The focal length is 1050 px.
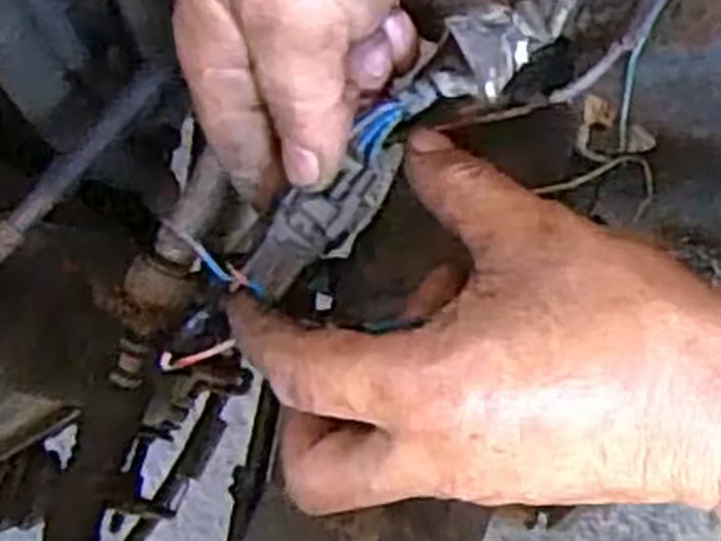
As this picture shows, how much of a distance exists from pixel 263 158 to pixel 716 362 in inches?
5.95

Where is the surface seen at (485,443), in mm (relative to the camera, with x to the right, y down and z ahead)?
(33, 46, 280)

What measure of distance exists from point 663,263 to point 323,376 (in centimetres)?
10.0

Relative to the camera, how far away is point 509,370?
0.274 metres

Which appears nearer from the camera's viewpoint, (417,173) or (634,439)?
(634,439)

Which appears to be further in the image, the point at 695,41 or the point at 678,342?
the point at 695,41

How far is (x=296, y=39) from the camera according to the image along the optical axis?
0.279m

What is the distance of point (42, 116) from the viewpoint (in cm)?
42.1

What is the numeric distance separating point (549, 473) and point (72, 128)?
0.820 ft

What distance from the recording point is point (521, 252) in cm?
29.4

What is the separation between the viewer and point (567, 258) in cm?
28.7

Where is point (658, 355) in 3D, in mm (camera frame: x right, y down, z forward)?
(78, 22, 273)

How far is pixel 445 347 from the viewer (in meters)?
0.281

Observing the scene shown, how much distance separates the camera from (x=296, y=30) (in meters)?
0.277

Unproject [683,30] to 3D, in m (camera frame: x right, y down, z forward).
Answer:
(0.104, -0.077, 0.332)

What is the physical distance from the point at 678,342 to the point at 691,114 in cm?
12.4

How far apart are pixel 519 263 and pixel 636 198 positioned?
17.0 centimetres

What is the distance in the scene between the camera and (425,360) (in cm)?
28.1

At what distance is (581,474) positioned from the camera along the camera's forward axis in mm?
286

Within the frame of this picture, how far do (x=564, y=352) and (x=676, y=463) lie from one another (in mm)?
43

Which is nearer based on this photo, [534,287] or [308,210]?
[534,287]
